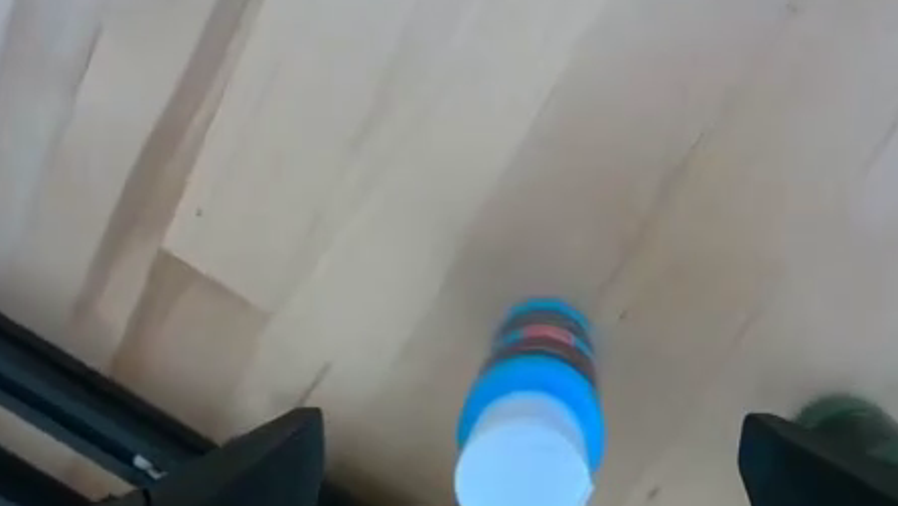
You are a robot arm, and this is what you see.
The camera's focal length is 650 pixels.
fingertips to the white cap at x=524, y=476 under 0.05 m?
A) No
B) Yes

B) Yes

